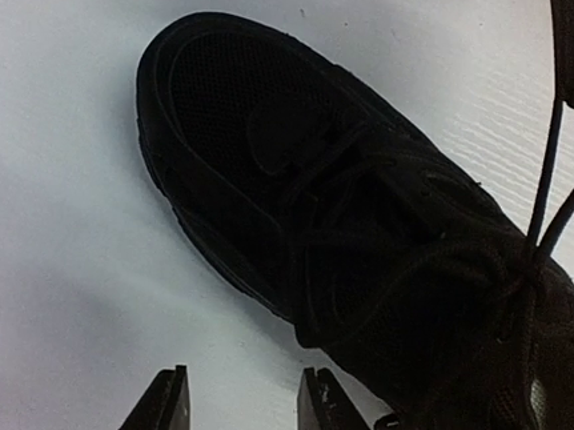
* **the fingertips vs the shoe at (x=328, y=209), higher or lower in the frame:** Lower.
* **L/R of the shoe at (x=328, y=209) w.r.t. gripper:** Right.
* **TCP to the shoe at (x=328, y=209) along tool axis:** 0.064 m.
